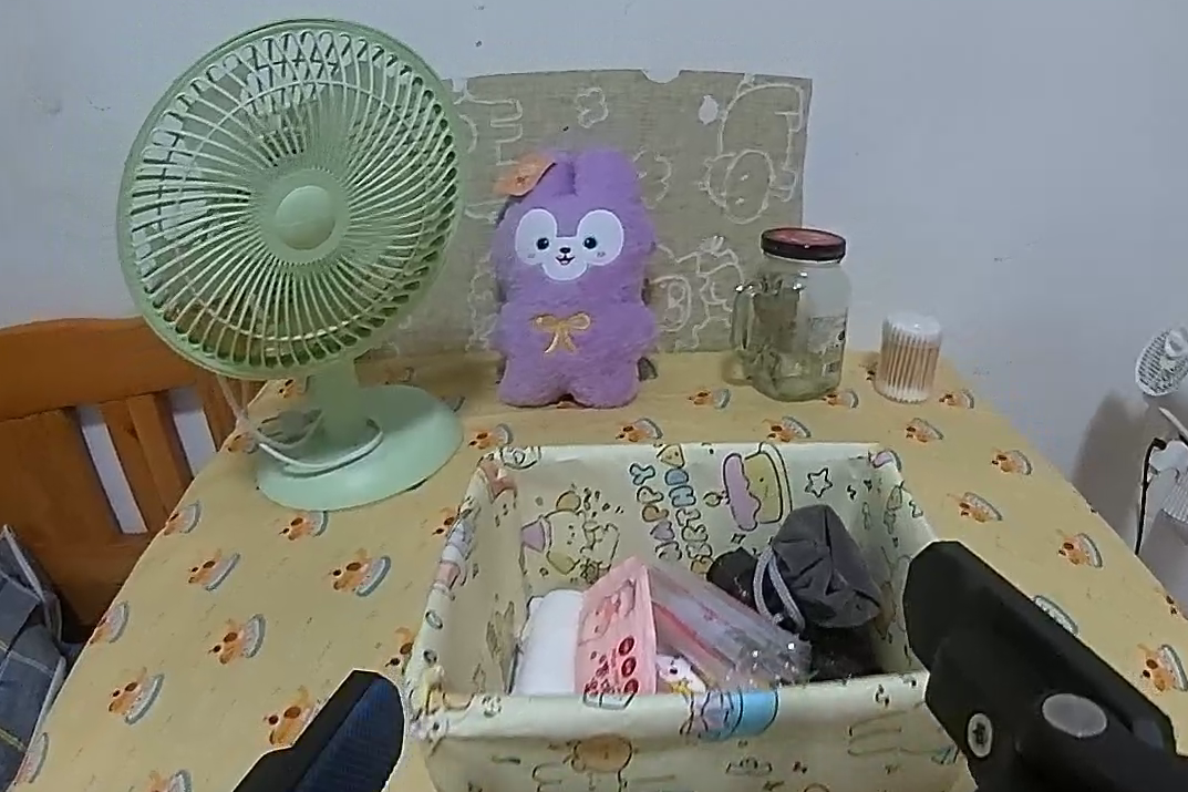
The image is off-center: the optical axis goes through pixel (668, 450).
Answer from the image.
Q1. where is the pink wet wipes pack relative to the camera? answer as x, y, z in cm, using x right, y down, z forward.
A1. [-2.7, 6.7, 27.2]

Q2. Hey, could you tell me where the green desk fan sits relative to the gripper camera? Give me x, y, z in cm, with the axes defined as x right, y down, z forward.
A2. [-20.7, -15.4, 29.2]

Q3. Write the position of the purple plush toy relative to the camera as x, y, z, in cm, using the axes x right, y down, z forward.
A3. [-8.9, -18.7, 52.5]

